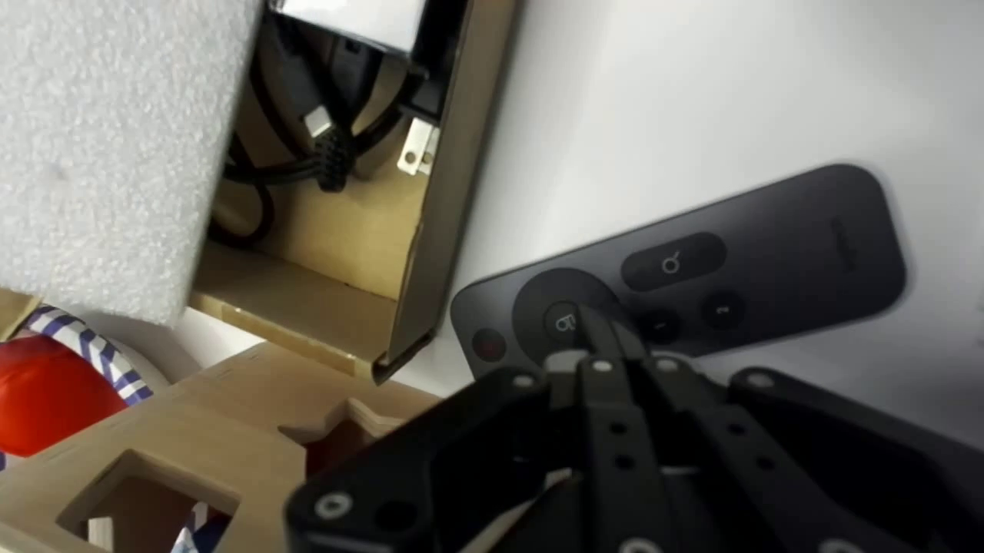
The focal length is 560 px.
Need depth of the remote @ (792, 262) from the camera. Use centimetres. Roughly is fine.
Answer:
about 17 centimetres
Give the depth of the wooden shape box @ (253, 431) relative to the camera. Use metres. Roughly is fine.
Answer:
about 0.18 metres
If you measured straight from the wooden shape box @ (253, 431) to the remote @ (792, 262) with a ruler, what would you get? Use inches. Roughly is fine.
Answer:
about 7 inches
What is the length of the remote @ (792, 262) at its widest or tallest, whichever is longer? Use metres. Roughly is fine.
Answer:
about 0.14 metres
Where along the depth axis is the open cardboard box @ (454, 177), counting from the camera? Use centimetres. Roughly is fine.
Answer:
about 18 centimetres
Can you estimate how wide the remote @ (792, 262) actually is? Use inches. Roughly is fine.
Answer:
about 2 inches
